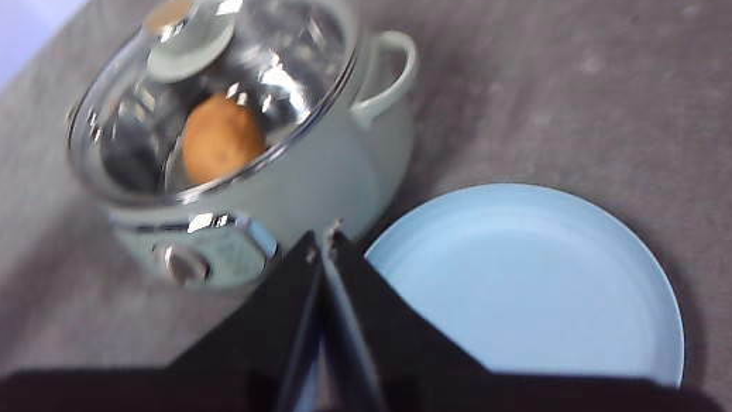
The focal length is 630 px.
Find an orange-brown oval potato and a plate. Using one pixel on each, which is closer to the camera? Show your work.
Orange-brown oval potato: pixel (222, 133), depth ≈ 47.5 cm
Plate: pixel (526, 274), depth ≈ 41.2 cm
Depths: 41.2 < 47.5
Closer: plate
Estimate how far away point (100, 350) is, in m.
0.52
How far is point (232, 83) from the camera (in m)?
0.56
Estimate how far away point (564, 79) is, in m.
0.51
